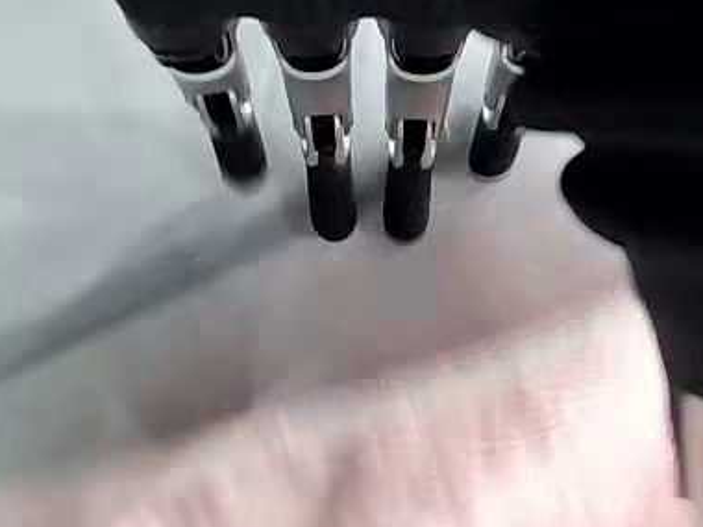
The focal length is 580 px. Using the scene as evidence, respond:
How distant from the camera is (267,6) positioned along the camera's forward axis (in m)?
0.078

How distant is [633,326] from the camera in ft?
0.486

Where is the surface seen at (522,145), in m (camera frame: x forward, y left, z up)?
(0.183, -0.055, 0.038)

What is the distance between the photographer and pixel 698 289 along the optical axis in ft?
0.201

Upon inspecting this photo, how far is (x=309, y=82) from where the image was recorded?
121 millimetres

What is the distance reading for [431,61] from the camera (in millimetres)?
115

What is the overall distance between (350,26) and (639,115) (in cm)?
6.1

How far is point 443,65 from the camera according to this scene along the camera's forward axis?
11.8cm

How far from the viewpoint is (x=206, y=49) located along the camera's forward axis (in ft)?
0.344

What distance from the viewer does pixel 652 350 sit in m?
0.148

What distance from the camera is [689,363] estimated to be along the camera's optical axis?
70 millimetres

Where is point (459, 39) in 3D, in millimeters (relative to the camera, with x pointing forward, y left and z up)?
(101, -19, 40)

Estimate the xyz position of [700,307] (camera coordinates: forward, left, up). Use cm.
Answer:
(6.3, -3.9, -0.5)
